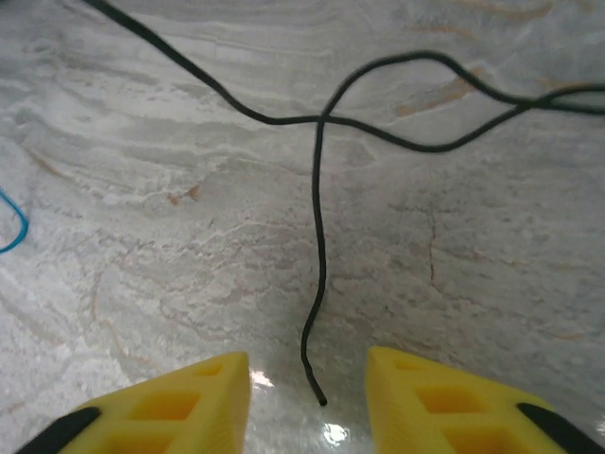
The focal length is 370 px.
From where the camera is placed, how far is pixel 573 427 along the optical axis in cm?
5.7

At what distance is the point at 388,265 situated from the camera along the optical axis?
9.9cm

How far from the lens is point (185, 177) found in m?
0.117

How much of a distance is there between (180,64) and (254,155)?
0.040m

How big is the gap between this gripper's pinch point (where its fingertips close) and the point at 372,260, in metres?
0.033

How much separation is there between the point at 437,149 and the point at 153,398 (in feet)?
0.283

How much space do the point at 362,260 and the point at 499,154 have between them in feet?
0.143

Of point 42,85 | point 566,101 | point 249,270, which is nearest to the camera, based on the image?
point 566,101

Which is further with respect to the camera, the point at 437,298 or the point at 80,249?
the point at 80,249

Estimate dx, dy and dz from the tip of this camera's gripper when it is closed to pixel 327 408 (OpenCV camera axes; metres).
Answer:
(0.006, 0.016, 0.011)

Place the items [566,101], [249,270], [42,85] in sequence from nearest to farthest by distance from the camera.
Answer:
[566,101]
[249,270]
[42,85]

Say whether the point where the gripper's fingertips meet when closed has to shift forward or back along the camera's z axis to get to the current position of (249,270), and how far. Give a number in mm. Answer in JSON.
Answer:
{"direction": "forward", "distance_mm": 18}

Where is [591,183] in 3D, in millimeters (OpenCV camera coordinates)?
(67, -10, 85)

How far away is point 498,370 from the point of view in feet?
0.298

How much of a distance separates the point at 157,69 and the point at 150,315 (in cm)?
8.1

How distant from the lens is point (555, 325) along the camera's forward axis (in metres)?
0.087

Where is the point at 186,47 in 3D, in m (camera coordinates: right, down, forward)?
(-0.037, -0.057, 0.117)

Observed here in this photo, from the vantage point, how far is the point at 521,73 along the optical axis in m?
0.089

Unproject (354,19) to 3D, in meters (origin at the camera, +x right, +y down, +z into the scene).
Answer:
(0.014, -0.057, 0.101)

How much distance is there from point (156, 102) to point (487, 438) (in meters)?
0.124

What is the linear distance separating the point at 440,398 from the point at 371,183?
5.4 cm

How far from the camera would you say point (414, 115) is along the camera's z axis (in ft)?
0.317

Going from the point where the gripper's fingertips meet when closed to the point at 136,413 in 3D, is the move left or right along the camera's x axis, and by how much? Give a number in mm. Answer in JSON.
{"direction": "left", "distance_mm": 31}

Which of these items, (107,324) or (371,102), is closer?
(371,102)

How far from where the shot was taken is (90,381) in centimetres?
12.9

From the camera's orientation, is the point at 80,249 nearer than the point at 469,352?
No

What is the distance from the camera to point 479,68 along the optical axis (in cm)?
9.2
